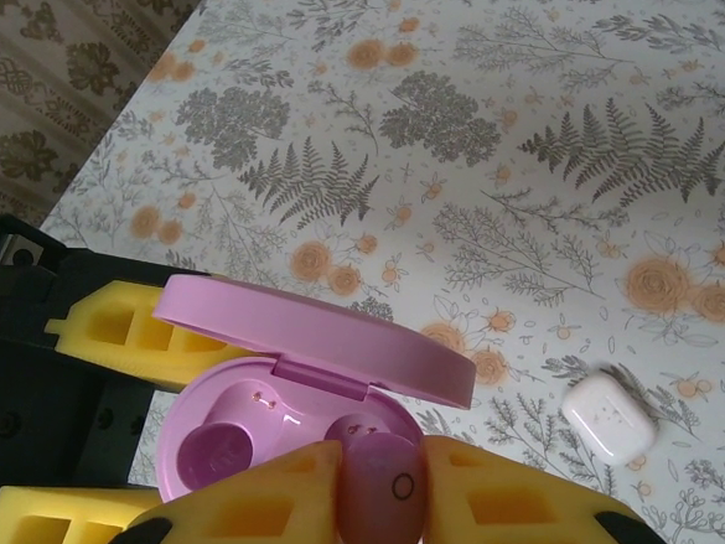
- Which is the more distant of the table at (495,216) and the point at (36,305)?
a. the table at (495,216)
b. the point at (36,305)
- a. the table at (495,216)
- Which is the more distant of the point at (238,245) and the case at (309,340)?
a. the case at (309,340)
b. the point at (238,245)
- b. the point at (238,245)
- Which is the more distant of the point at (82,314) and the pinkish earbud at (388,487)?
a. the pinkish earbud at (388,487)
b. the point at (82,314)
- b. the point at (82,314)
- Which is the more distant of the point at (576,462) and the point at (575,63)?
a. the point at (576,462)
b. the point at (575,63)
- b. the point at (575,63)
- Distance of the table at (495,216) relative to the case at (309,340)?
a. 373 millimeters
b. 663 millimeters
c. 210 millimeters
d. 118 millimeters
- a. 373 millimeters
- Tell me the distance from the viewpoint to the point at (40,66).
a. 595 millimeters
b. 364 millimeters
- a. 595 millimeters
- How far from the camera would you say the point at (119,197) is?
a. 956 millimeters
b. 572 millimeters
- b. 572 millimeters
